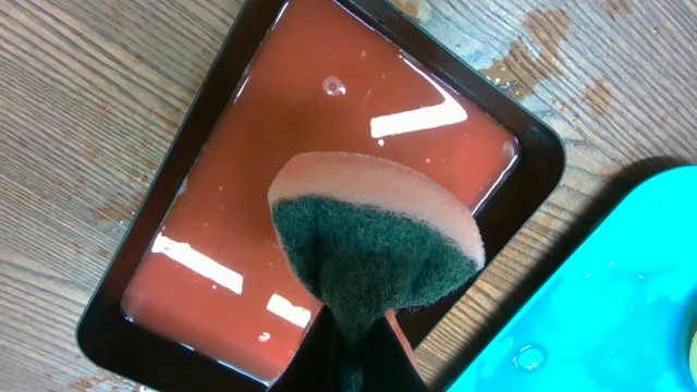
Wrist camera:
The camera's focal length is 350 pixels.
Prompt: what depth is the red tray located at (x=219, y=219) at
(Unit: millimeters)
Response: 232 millimeters

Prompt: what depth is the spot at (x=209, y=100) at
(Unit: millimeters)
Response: 184 millimeters

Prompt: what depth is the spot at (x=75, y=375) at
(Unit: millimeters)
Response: 273 millimeters

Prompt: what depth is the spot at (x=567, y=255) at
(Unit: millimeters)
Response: 241 millimeters

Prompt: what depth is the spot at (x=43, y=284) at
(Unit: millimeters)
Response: 247 millimeters

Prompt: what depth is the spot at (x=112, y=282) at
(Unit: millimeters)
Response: 214 millimeters

